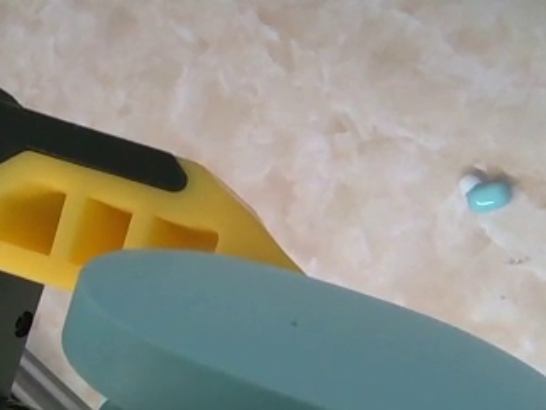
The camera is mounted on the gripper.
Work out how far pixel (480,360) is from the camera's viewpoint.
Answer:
8.2 centimeters.
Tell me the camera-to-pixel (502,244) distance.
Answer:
Somewhere near 36.6 centimeters.
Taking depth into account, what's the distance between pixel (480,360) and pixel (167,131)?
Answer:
That's roughly 41.3 centimeters.
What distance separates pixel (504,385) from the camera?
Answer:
About 7.7 centimeters.
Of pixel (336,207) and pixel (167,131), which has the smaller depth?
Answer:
Pixel (336,207) is nearer.
